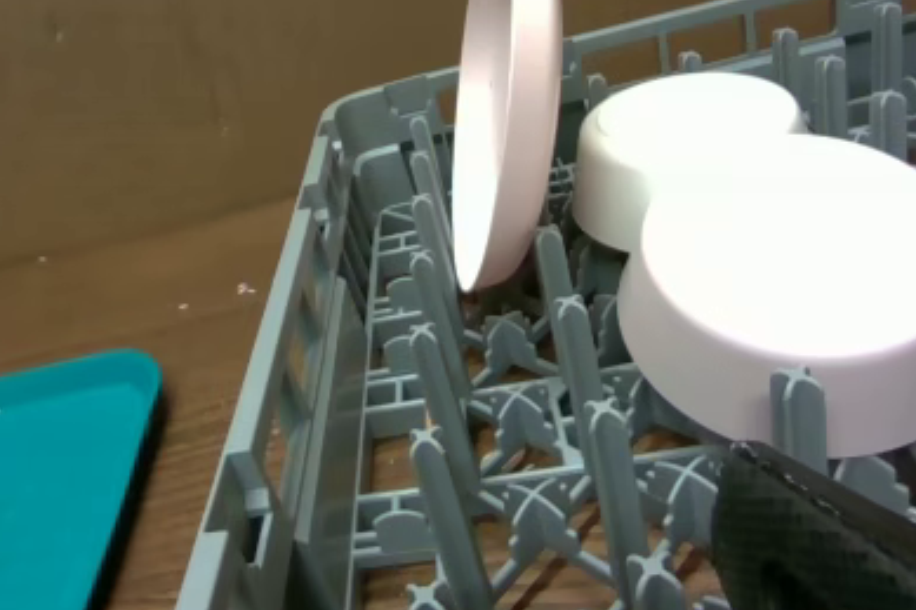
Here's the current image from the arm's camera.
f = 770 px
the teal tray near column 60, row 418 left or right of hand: Left.
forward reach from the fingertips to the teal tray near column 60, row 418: 286 mm.
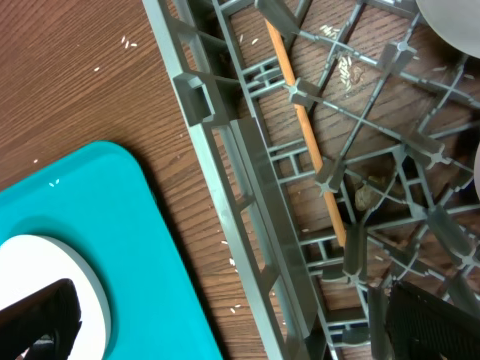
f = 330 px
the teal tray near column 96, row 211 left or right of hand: Left.
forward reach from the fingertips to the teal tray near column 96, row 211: 236 mm.
